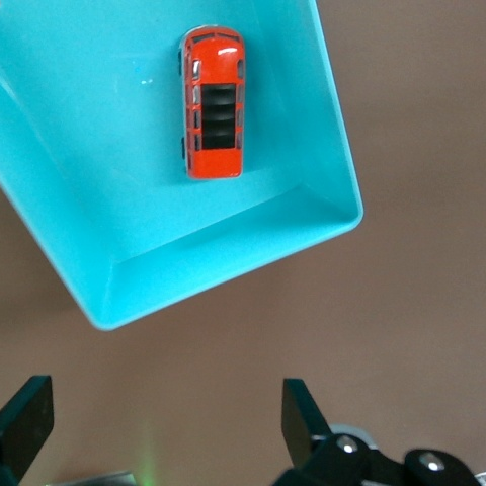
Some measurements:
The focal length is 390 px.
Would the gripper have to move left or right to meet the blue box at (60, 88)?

left

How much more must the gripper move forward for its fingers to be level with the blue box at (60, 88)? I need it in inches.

7.8

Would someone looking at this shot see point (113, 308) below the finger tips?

no

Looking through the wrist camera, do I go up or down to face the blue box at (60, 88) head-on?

up

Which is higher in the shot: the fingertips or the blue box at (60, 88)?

the blue box at (60, 88)

